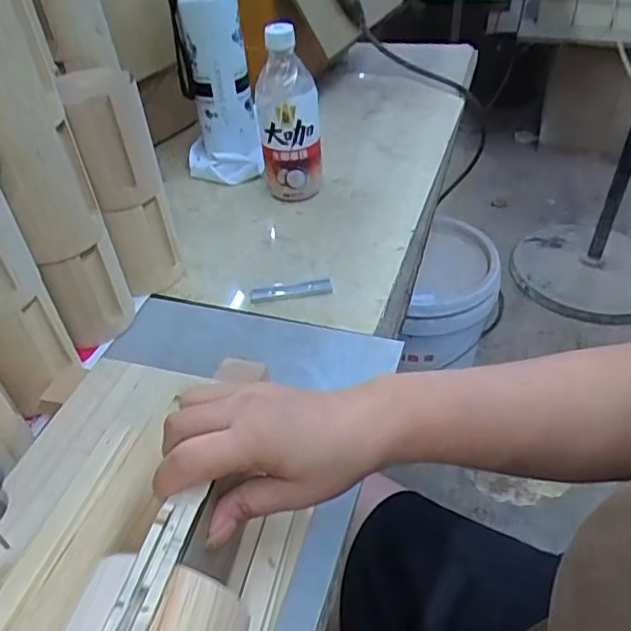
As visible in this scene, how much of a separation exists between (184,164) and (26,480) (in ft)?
1.596

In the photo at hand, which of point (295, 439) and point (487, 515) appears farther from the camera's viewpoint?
point (487, 515)

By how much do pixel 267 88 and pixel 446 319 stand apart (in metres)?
0.559

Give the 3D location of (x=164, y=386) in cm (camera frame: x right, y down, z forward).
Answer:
(-11.7, 5.5, 44.7)

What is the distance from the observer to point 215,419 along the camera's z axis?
0.951 ft

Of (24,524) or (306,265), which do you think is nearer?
(24,524)

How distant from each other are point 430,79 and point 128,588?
2.695ft

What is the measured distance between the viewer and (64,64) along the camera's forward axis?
21.00 inches

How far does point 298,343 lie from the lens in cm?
51.7

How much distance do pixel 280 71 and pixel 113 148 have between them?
8.31 inches

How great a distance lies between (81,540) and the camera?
35.4 cm

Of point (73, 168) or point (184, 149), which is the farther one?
point (184, 149)

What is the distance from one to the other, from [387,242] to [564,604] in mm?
444

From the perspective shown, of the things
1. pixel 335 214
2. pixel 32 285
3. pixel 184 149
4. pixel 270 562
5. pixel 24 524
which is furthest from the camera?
pixel 184 149

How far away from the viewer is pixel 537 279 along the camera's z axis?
1.568m

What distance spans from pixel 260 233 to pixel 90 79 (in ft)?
0.762

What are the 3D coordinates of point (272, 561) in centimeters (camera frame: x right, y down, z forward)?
(-2.4, 13.9, 32.5)

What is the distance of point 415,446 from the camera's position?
0.964 feet

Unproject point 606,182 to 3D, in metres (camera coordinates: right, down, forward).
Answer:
(0.939, -0.430, 1.856)

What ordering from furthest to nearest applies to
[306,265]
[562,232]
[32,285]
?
[562,232] → [306,265] → [32,285]

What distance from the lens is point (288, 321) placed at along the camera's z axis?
21.06 inches

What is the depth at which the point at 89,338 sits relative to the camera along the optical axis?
0.521 m

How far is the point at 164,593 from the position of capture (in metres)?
0.243
